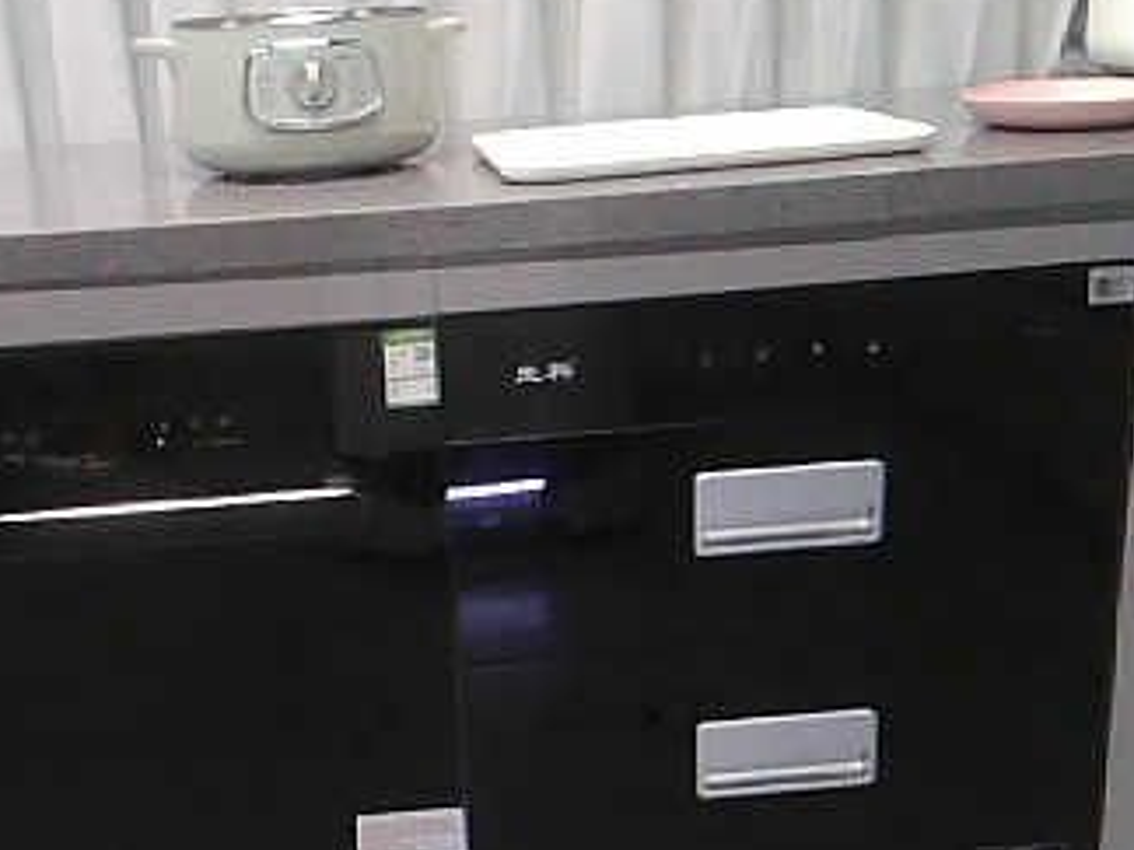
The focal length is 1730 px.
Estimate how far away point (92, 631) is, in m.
1.457
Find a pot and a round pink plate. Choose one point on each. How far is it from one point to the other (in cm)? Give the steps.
Pot: pixel (313, 89), depth ≈ 147.6 cm
Round pink plate: pixel (1069, 103), depth ≈ 150.1 cm
Offset across the image ≈ 65.1 cm
Depth offset = 150.1 − 147.6 = 2.5 cm
Distance = √(offset across the image² + depth offset²) = √(65.1² + 2.5²) = 65.1 cm
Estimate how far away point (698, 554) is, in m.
1.487
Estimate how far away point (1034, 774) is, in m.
1.586
